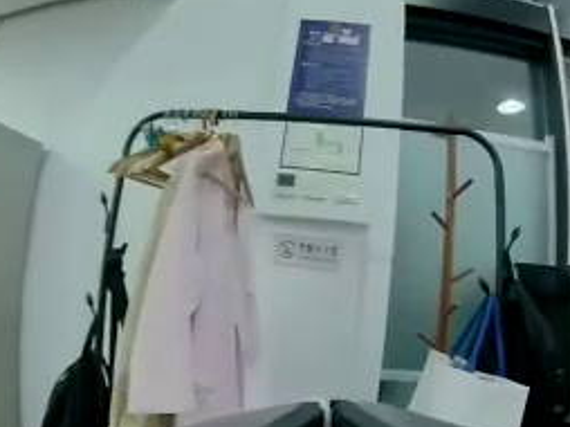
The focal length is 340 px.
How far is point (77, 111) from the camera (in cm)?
130.3
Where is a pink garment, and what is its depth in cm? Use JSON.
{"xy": [196, 340], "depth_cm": 64.5}
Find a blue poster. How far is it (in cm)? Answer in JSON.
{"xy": [331, 64], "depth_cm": 128.6}
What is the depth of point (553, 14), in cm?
158.0
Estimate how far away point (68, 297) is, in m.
1.208
